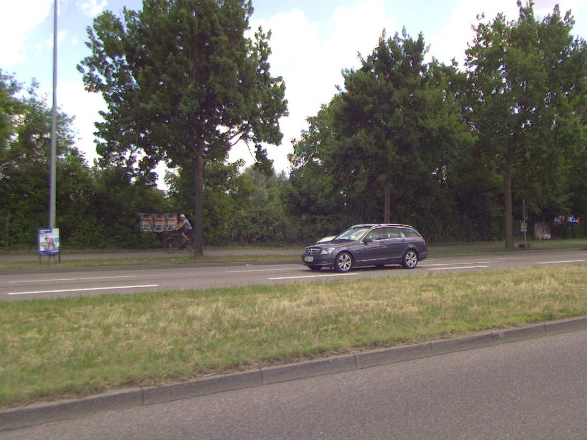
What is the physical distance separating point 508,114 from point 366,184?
8371mm

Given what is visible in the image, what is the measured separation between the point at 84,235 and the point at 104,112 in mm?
5856

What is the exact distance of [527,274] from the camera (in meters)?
10.6

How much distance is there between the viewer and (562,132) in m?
28.2

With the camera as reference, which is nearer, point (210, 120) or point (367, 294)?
point (367, 294)

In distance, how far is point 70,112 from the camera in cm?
2347

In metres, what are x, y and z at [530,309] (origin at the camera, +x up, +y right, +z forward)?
(-1.15, 3.18, 6.58)

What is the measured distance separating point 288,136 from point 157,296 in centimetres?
3004

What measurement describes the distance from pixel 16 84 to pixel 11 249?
670cm

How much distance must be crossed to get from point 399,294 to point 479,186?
3235 centimetres

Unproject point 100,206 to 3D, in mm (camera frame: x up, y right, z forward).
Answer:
(646, -9350, 23624)

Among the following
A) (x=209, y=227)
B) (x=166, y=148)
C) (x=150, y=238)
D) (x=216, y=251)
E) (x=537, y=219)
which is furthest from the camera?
(x=537, y=219)

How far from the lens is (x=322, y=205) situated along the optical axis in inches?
1212

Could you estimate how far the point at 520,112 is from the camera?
2715cm

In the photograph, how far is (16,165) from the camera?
23.0 metres

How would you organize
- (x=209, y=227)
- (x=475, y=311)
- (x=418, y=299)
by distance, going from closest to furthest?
1. (x=475, y=311)
2. (x=418, y=299)
3. (x=209, y=227)

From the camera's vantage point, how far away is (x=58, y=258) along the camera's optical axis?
17.5 meters

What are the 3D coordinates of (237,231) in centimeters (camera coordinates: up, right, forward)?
(-63, -303, 2661)

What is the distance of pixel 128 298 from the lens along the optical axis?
7.29m

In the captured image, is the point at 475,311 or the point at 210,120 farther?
the point at 210,120

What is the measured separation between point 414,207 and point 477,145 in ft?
20.0

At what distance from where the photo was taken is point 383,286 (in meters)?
8.35

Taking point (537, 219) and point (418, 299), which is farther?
point (537, 219)
